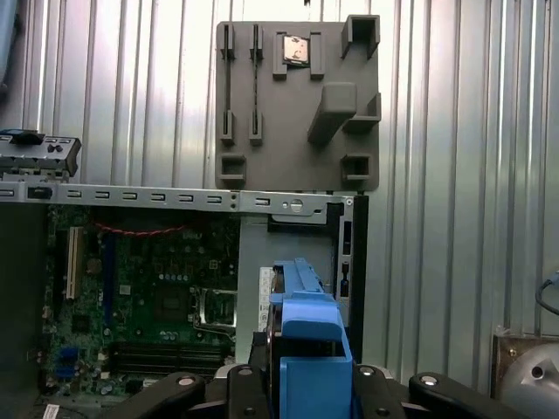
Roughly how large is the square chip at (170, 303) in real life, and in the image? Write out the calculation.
Actual span ≈ 4.2 cm
Opposite edges: (170, 286), (170, 320)
Span in the image = 320 - 286 = 34 px
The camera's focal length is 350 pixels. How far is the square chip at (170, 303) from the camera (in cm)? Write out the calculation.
Depth = focal length · actual span / span in the image = 350 · 4.2 / 34 = 43.2 cm
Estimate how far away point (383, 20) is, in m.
0.45
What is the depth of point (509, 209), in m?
0.45
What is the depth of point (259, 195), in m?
0.27
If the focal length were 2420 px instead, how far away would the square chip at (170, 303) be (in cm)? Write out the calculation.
Depth = focal length · actual span / span in the image = 2420 · 4.2 / 34 = 298.9 cm
